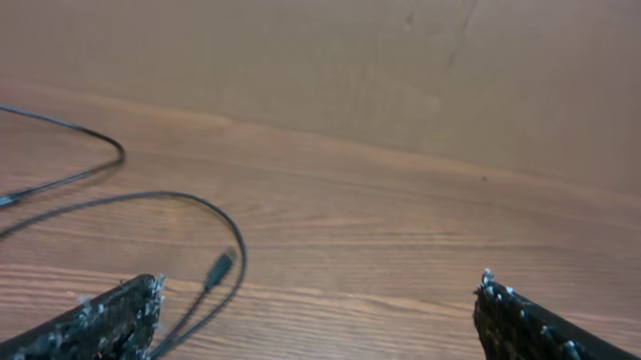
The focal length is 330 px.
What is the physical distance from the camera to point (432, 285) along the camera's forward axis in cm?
35.1

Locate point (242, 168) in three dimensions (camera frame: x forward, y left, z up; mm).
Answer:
(462, 111, 17)

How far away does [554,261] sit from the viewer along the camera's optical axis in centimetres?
44.5

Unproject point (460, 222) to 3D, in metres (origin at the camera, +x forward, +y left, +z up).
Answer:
(0.474, -0.203, -0.061)

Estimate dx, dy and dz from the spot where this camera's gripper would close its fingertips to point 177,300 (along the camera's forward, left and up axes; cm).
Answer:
(17.0, 11.7, -6.5)

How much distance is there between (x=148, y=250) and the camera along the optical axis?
302 mm

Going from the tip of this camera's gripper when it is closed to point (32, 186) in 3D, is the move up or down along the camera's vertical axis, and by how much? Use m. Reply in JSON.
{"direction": "up", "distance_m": 0.027}

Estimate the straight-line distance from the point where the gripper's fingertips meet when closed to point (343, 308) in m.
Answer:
0.220

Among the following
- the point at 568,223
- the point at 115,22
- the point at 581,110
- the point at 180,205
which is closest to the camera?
the point at 180,205

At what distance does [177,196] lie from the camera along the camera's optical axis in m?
0.377

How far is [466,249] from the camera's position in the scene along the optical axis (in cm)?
42.1

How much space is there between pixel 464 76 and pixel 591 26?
0.231m

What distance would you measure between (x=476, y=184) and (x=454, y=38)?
265mm

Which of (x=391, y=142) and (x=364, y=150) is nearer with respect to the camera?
(x=364, y=150)

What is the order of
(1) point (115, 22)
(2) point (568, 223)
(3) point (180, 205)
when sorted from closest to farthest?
(3) point (180, 205) → (1) point (115, 22) → (2) point (568, 223)

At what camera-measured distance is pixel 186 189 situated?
392 mm

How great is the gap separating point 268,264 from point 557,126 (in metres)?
0.674

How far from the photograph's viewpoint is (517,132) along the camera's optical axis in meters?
0.670

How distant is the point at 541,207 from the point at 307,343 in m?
0.528

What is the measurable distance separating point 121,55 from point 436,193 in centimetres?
56.7

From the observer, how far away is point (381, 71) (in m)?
0.584

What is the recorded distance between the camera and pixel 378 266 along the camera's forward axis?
0.355 meters

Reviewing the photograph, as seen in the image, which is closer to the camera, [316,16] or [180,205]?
[180,205]

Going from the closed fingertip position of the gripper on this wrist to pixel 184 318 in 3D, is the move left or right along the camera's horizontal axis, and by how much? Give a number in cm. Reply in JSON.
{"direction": "left", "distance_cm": 10.6}

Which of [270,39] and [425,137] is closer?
[270,39]

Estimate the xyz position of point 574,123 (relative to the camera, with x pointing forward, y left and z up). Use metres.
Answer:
(0.671, -0.527, 0.119)

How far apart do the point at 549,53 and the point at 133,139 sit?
720mm
